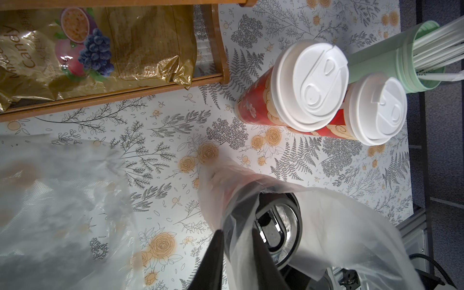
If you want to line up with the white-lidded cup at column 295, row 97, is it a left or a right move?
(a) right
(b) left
a
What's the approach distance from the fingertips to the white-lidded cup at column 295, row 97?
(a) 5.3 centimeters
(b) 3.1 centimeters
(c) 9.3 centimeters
c
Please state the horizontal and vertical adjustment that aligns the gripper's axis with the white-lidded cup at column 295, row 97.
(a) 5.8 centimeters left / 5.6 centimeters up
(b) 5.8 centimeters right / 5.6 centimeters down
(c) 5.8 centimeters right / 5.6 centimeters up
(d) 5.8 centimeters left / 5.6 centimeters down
c
